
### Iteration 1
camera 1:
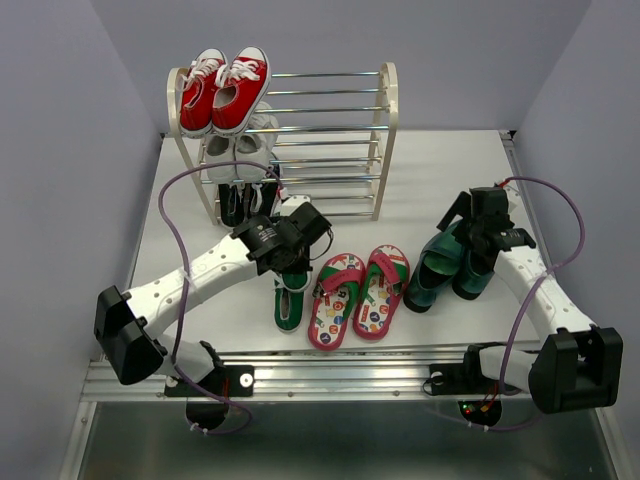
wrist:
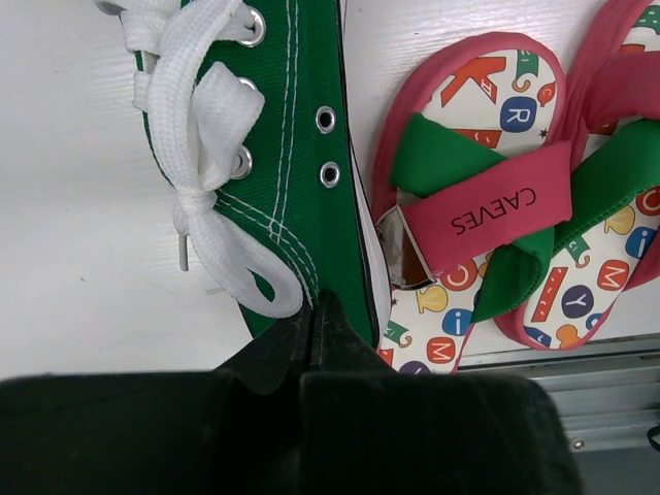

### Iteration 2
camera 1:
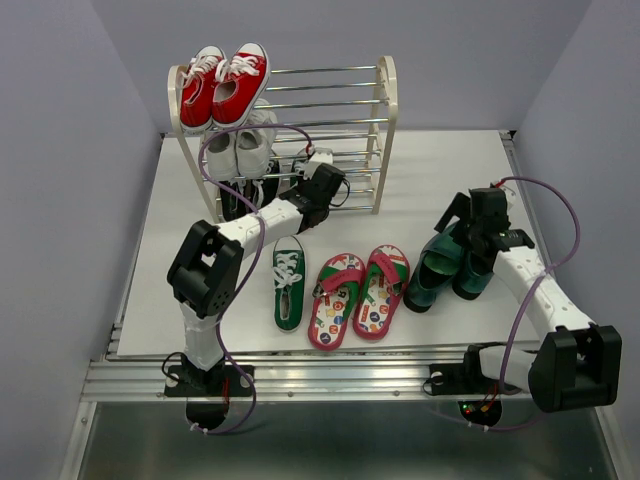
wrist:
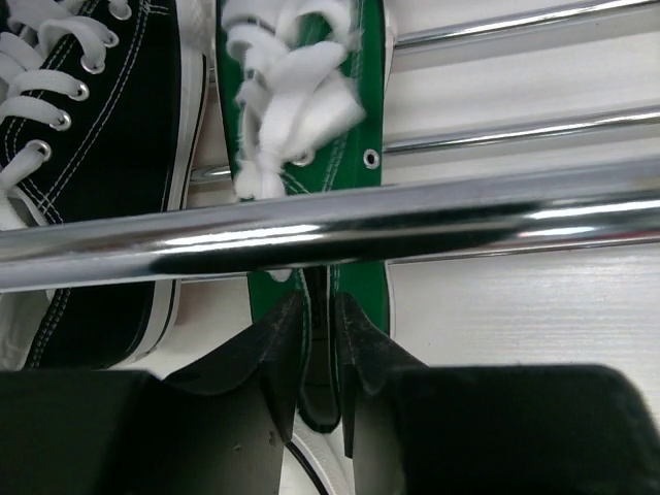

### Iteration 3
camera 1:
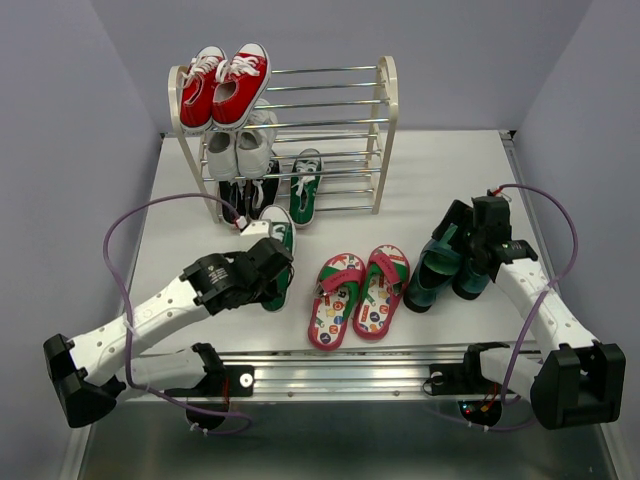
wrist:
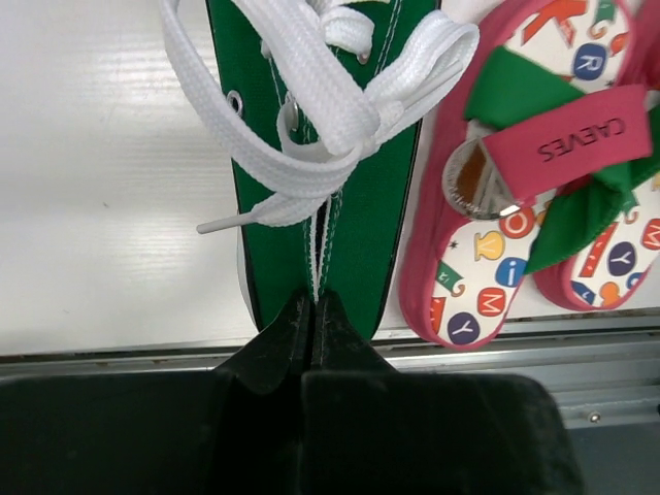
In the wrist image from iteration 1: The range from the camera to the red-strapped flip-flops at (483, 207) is 22 centimetres.
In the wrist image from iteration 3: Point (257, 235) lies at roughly 14 centimetres from the camera.
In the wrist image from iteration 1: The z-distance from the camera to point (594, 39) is 25 centimetres.
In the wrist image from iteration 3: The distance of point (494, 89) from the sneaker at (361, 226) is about 16 centimetres.
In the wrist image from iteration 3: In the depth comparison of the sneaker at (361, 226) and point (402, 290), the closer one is the sneaker at (361, 226).
